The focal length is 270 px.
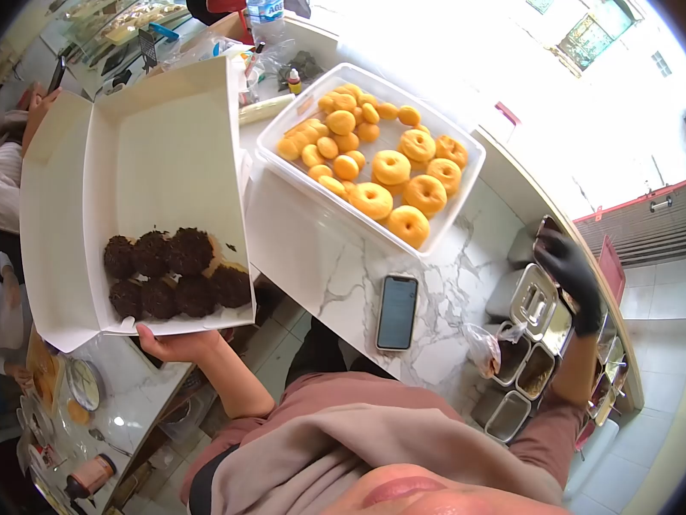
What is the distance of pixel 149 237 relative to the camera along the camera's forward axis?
222 mm

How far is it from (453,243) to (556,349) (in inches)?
15.52

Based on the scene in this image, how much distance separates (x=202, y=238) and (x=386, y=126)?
444 millimetres

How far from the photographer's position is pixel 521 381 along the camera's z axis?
1.687 ft

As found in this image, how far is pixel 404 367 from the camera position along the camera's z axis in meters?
0.512

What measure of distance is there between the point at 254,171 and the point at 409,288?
40.8cm

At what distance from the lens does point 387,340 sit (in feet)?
1.652

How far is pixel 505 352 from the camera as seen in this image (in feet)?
1.722

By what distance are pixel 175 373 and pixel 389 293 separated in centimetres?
49.7

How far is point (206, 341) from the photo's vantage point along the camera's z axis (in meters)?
0.261

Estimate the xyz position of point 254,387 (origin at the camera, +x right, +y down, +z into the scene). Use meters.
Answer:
(-0.122, 0.179, 0.321)

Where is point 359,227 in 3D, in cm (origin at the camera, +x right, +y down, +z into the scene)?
(3.4, -6.2, 54.1)

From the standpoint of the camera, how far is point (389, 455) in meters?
0.126

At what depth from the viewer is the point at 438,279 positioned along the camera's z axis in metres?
0.544

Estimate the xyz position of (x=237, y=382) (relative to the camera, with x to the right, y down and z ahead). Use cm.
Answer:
(-13.7, 16.1, 29.5)

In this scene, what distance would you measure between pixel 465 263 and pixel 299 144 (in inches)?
17.00

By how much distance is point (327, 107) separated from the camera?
0.477 metres
